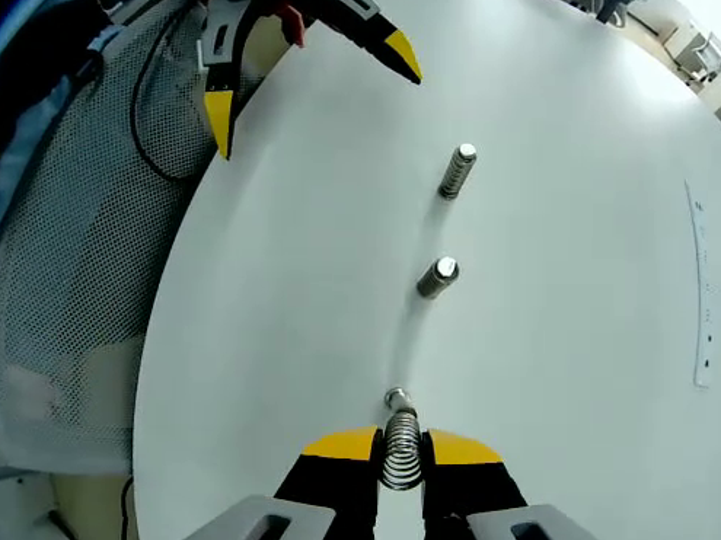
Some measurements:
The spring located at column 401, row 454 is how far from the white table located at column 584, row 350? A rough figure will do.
The white table located at column 584, row 350 and the spring located at column 401, row 454 are 0.20 m apart.

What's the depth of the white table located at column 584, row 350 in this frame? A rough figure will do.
From the lens, the white table located at column 584, row 350 is about 0.20 m away.

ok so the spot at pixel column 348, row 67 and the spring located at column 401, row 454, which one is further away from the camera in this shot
Between the spring located at column 401, row 454 and the spot at pixel column 348, row 67, the one that lies farther from the camera is the spot at pixel column 348, row 67.

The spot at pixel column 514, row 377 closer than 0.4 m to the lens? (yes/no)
yes

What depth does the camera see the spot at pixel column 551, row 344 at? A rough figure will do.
The z-distance from the camera to the spot at pixel column 551, row 344 is 0.20 m.

